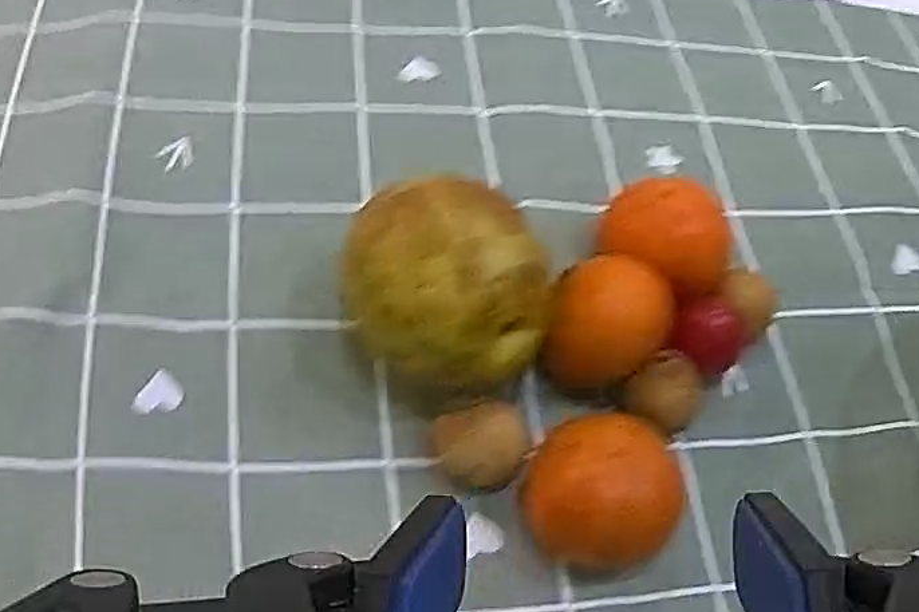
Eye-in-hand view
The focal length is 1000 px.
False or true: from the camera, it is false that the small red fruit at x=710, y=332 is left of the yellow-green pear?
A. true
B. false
A.
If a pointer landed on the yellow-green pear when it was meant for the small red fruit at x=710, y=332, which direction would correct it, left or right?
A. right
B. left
A.
